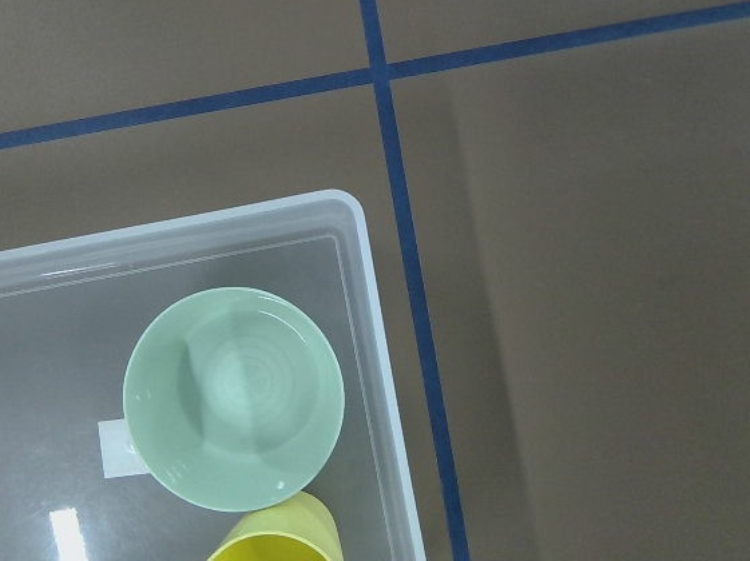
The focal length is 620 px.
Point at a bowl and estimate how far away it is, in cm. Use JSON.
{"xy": [234, 400], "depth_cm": 37.9}
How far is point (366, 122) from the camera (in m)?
0.382
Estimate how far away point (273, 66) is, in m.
0.386
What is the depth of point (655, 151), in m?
0.374
